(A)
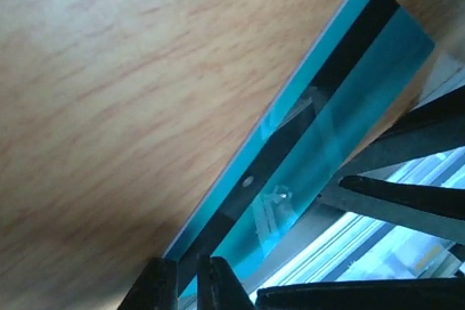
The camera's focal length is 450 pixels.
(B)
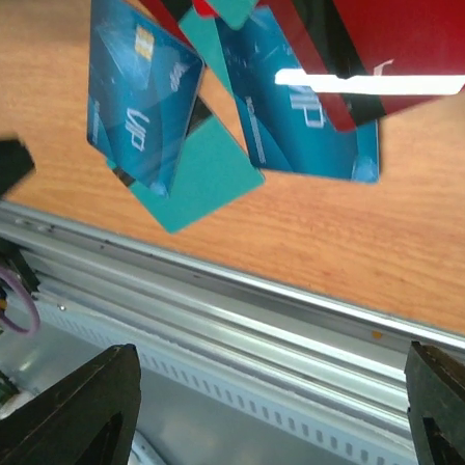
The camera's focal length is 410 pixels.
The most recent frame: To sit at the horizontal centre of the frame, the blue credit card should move right.
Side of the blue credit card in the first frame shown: right.
